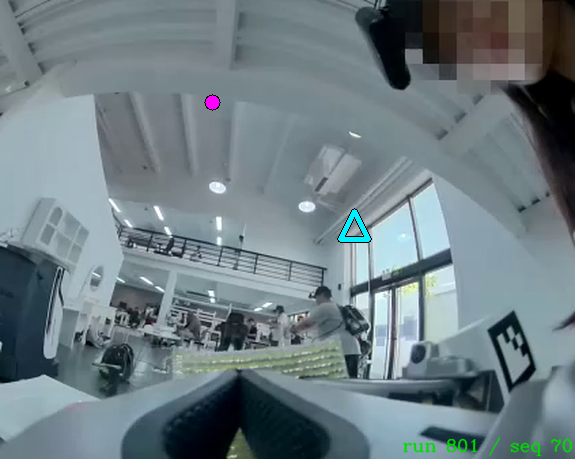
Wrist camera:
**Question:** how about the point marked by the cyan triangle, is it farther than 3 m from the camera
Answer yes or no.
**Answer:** yes

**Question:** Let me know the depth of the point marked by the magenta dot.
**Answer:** around 4.93 m

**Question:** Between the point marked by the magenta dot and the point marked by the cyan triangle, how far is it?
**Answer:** around 5.22 m

